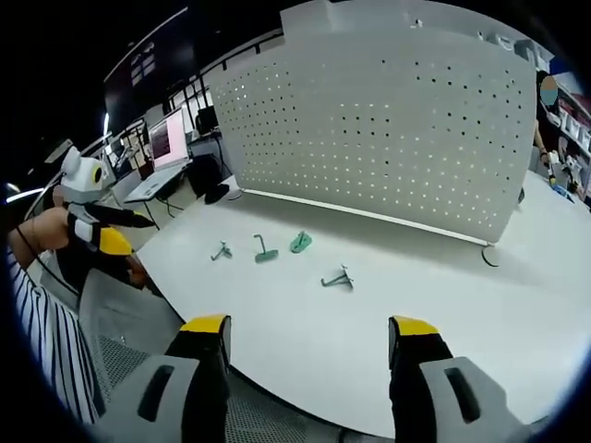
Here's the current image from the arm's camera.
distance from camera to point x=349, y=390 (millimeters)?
164
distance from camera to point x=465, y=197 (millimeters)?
260
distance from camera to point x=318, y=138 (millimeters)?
355
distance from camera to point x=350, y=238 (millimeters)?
363
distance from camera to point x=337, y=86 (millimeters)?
266
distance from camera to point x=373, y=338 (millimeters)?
213
